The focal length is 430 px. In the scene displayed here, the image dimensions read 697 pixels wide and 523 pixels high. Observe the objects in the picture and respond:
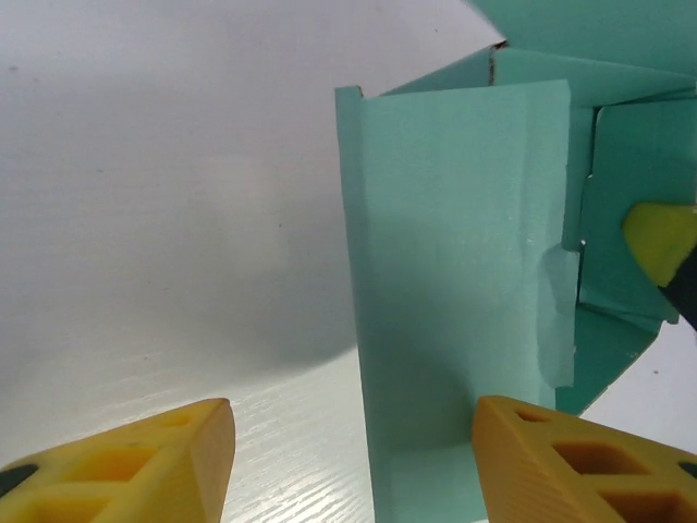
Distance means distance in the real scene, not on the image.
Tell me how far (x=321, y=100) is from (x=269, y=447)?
0.444 ft

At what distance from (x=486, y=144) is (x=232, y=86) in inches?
4.15

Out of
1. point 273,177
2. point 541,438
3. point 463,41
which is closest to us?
point 541,438

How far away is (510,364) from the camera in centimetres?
9.7

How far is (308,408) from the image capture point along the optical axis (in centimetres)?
15.3

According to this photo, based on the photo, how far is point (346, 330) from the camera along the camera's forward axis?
0.170m

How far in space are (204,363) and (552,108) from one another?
0.375 ft

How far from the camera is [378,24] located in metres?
0.212

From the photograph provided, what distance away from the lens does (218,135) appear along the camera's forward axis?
14.5cm

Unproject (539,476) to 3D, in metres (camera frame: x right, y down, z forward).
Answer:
(0.029, 0.032, 0.064)

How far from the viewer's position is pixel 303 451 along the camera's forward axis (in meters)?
0.149

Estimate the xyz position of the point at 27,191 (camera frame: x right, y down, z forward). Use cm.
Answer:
(-8.1, -1.8, 10.7)

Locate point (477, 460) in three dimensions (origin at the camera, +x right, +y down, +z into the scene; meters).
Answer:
(0.028, 0.042, 0.091)

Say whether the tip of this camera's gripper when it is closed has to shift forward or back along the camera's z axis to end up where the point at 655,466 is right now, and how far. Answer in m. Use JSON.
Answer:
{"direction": "back", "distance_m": 0.031}

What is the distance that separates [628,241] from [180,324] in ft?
0.542

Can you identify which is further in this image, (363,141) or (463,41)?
(463,41)

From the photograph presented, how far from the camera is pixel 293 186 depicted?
6.42 inches

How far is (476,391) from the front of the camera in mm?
96

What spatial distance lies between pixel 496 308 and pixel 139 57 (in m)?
0.127

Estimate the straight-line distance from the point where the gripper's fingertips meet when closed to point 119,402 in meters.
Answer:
0.066

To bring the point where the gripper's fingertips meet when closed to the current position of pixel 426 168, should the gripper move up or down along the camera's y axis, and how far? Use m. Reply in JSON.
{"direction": "up", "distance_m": 0.052}

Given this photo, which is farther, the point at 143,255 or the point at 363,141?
the point at 143,255

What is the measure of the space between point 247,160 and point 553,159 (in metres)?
0.102

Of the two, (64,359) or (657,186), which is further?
(657,186)

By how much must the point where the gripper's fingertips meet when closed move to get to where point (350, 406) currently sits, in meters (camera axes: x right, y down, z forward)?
(0.000, 0.022, 0.072)

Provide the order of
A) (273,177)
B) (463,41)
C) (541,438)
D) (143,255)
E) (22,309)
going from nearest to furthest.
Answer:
1. (541,438)
2. (22,309)
3. (143,255)
4. (273,177)
5. (463,41)

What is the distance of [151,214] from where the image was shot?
0.127 m
